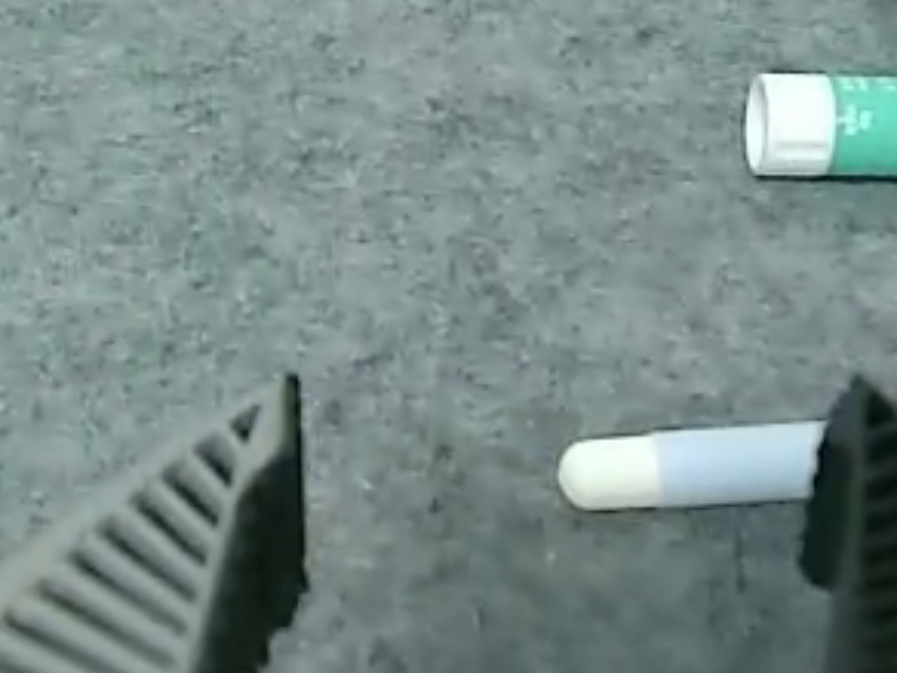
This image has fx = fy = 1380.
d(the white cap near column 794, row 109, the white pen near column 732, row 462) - 0.076 metres.
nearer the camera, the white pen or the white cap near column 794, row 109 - The white pen.
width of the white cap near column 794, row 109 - 0.017 metres.
